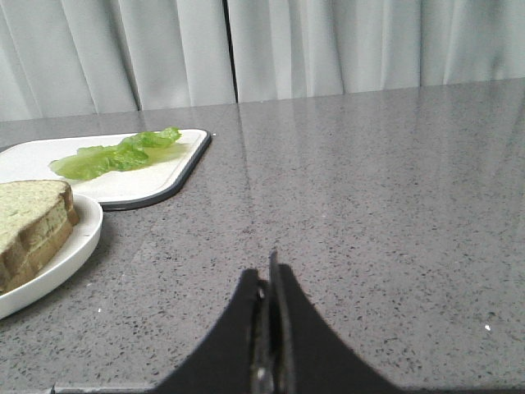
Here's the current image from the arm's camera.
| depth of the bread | 301 millimetres |
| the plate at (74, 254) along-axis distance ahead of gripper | 150 millimetres |
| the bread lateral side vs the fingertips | Left |
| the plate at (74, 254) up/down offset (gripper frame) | Down: 72 millimetres |
